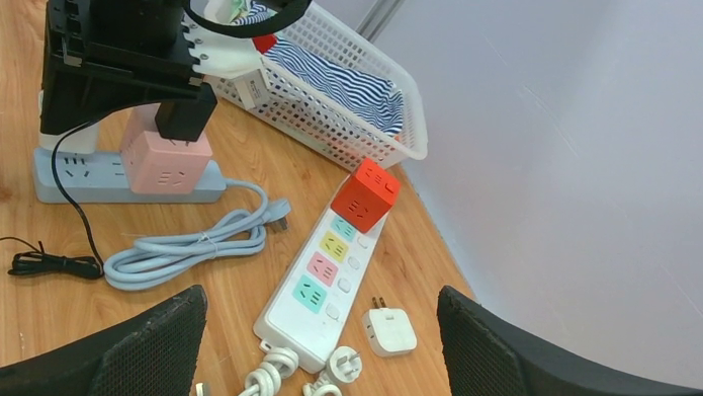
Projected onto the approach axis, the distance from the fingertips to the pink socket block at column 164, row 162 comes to 215 mm.
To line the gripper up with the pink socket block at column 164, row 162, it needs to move 147 mm to the left.
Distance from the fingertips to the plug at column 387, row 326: 382 mm.
